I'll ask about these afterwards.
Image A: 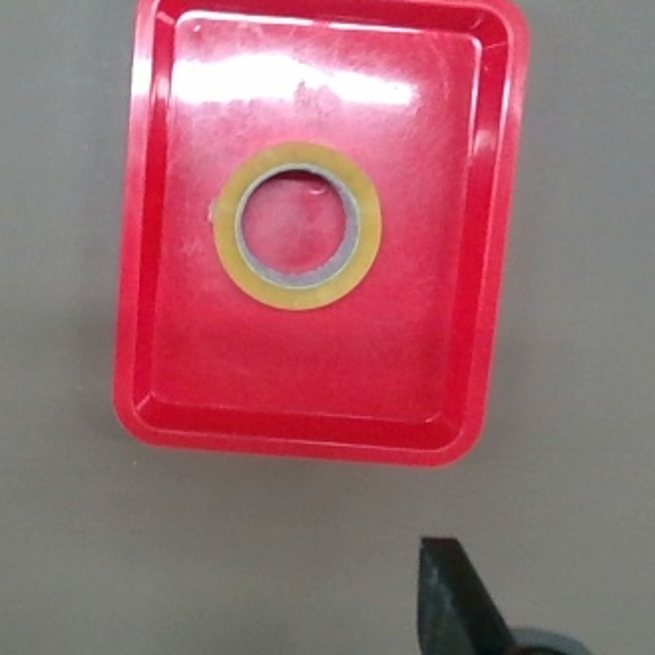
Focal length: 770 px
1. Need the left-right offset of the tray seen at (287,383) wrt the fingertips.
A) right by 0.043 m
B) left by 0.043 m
A)
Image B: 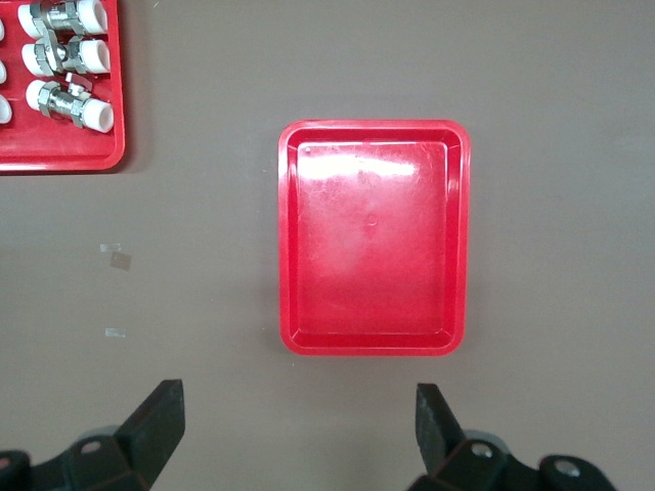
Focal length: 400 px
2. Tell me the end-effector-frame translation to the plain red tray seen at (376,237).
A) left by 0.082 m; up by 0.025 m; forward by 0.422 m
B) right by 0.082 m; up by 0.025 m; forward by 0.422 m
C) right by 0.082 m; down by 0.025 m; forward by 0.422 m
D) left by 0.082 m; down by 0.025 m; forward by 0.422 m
B)
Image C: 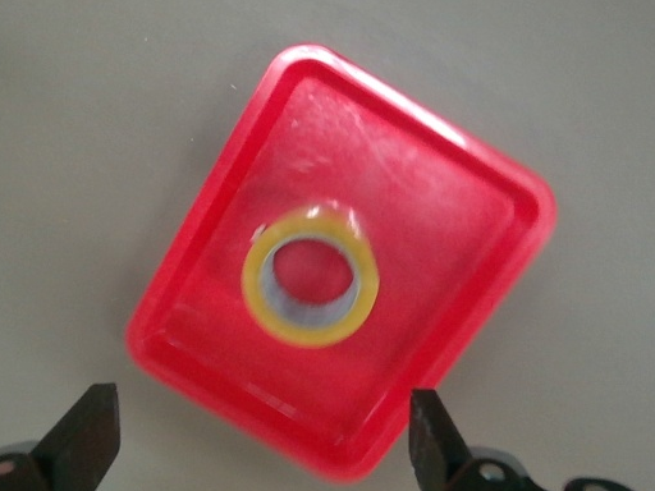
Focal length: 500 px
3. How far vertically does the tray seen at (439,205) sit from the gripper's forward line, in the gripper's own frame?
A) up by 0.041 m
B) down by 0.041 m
A)
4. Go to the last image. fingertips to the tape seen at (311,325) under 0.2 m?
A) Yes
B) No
B)
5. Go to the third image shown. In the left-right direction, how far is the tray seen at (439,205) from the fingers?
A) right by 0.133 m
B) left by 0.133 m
A)
